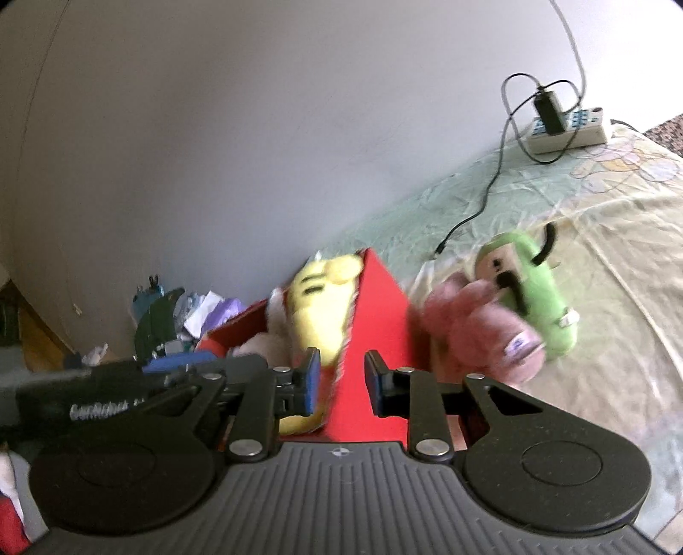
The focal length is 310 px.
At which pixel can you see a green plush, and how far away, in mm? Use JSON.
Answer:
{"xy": [529, 290], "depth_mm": 216}

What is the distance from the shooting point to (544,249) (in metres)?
0.222

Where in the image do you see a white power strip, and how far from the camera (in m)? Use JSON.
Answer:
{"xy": [573, 123], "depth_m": 0.378}

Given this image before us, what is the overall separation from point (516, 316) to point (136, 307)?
1.284m

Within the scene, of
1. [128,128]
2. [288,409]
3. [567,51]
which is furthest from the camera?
[128,128]

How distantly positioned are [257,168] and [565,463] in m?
0.762

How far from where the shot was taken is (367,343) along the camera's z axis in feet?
0.752

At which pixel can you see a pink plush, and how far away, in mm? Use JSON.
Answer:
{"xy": [478, 333], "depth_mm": 220}

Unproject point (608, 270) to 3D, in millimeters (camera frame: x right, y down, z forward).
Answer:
(259, -5, 227)

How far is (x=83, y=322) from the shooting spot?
4.607 ft

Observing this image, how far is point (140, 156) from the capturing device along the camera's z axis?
2.362 feet

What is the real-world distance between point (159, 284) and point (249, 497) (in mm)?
1137

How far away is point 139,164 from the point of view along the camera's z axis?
2.420 feet

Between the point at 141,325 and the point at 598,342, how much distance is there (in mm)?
1020

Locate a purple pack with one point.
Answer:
(222, 312)

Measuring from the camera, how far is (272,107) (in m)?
0.606

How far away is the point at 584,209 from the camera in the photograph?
0.988ft

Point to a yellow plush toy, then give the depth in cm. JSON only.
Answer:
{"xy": [320, 299], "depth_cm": 23.0}

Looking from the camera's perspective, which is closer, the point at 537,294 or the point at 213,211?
the point at 537,294

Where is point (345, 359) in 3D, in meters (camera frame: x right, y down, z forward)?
(0.002, 0.053, 0.198)

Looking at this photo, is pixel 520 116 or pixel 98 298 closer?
pixel 520 116

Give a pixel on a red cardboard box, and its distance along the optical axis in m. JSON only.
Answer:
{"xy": [376, 316], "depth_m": 0.259}

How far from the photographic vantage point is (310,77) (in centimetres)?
55.5
